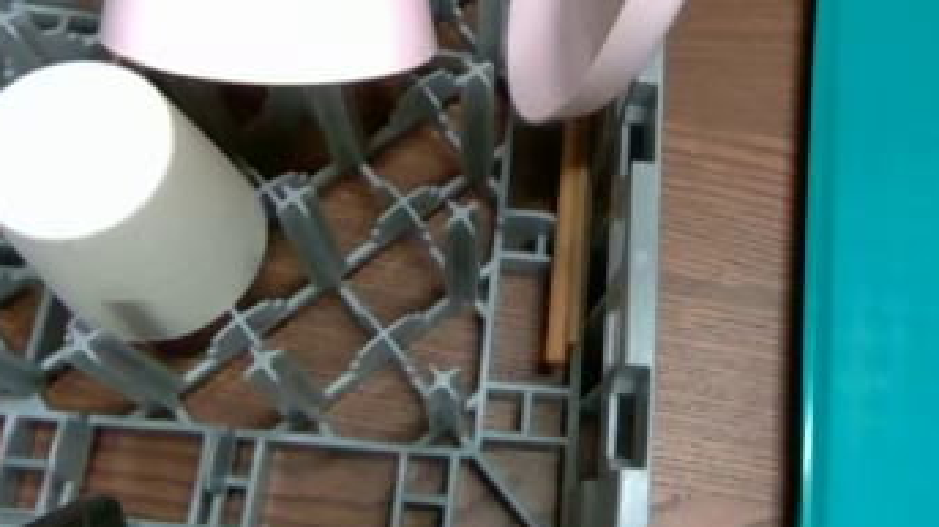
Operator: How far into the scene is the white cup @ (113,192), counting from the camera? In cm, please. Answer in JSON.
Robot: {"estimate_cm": 24.9}
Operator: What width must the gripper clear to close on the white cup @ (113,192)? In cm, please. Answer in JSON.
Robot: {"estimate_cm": 6.1}
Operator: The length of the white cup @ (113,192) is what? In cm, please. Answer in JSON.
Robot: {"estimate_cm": 10.0}
